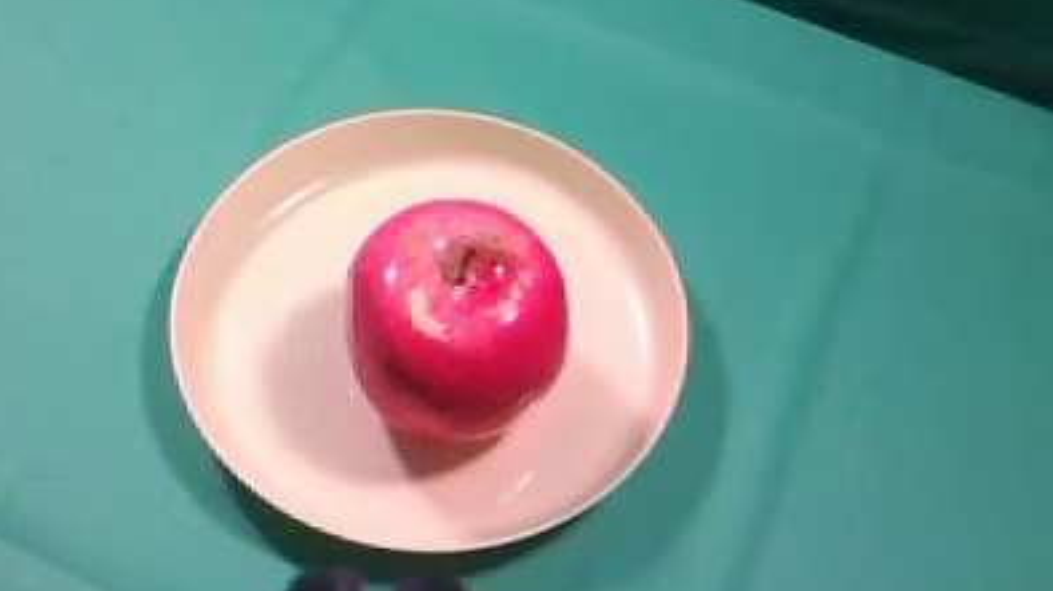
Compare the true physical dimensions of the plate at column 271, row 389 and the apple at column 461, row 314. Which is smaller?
The apple
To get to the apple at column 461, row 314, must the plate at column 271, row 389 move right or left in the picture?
Right
